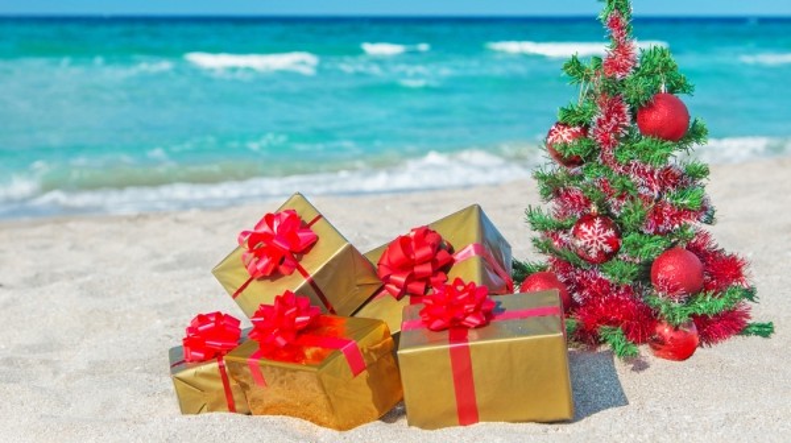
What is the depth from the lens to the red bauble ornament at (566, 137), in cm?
316.0
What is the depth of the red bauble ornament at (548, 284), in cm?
320.1
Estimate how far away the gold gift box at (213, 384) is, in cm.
294.7
